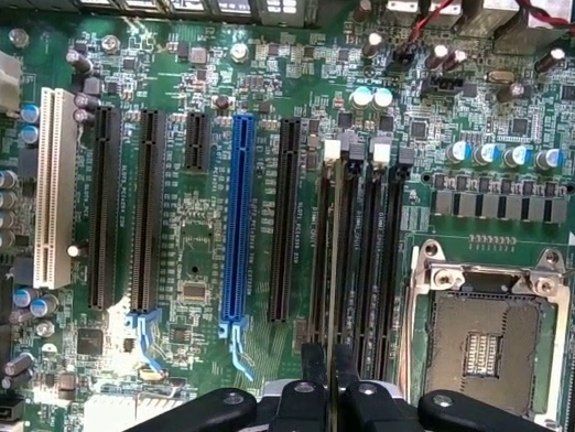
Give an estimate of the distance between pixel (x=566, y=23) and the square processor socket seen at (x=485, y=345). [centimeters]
roughly 13.6 cm
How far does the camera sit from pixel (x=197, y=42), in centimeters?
I'd estimate 19.6 cm.
